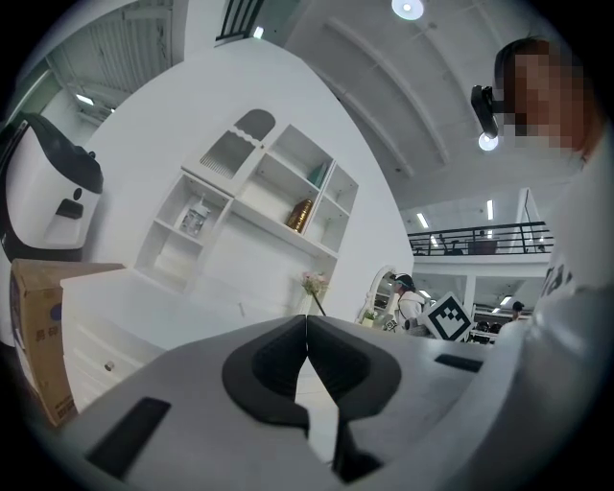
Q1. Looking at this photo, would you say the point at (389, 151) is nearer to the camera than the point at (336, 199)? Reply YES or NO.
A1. NO

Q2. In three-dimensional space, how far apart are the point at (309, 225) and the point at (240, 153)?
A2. A string stretched from the point at (309, 225) to the point at (240, 153) would measure 54 cm.

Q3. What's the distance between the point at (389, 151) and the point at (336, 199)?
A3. The point at (336, 199) lies at a distance from the point at (389, 151) of about 527 cm.

